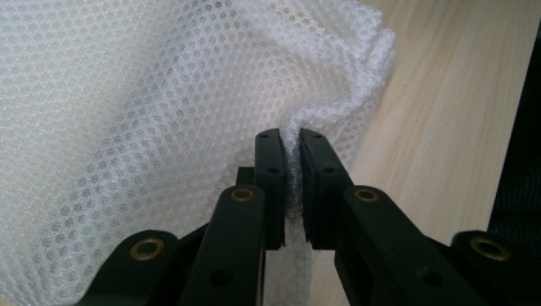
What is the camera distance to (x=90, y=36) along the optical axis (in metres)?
0.133

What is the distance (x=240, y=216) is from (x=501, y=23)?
0.192 metres

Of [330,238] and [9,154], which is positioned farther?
[9,154]

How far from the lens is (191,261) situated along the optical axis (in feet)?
0.218

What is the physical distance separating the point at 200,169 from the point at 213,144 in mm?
11

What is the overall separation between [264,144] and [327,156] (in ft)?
0.073

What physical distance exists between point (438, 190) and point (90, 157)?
0.497 ft

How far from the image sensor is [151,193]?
0.329 feet

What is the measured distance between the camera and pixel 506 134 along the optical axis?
0.474 feet

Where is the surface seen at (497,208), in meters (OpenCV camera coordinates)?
(0.118, 0.029, 0.145)

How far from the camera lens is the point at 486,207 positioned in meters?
0.134

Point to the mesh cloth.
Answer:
[156, 95]

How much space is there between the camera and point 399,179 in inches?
5.21

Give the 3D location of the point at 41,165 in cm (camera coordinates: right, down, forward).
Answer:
(-8.6, 0.5, 10.4)

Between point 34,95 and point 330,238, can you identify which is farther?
point 34,95

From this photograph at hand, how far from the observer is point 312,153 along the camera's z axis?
8.9cm

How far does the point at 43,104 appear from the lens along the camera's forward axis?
0.124 m

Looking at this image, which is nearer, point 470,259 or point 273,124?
point 470,259
